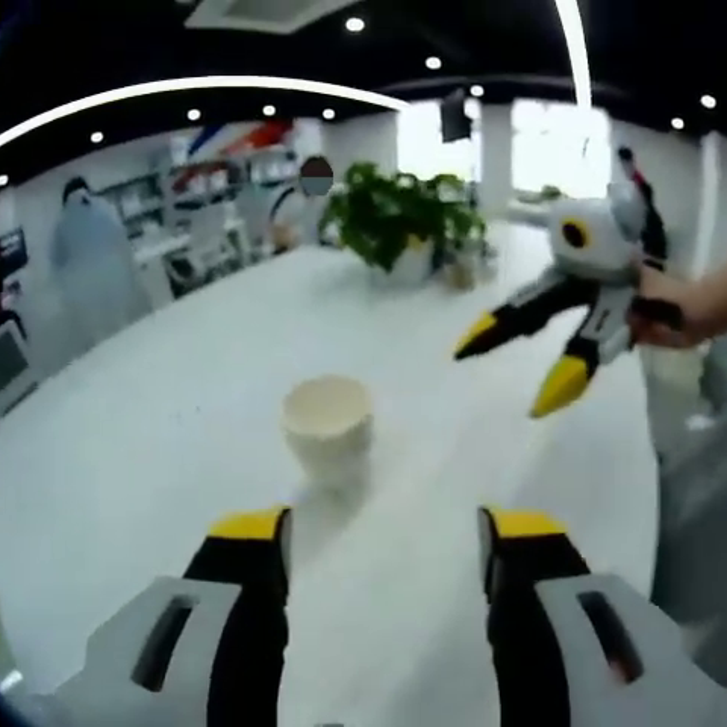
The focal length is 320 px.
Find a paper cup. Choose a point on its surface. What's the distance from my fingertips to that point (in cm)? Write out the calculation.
Where the fingertips would meet: pixel (371, 498), depth ≈ 12.4 cm
Paper cup: pixel (329, 417), depth ≈ 23.9 cm
Forward = object depth - fingertip depth = 23.9 - 12.4 = 11.5 cm
Right of the fingertips ≈ -3.4 cm
Down from the fingertips ≈ -1.8 cm
Total distance = √(forward² + right² + down²) = √(11.5² + (-3.4)² + (-1.8)²) = 12.1 cm
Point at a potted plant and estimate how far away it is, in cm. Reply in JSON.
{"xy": [406, 226], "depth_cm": 63.9}
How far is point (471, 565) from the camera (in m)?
0.231
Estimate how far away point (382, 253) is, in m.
0.676
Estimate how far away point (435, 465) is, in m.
0.326
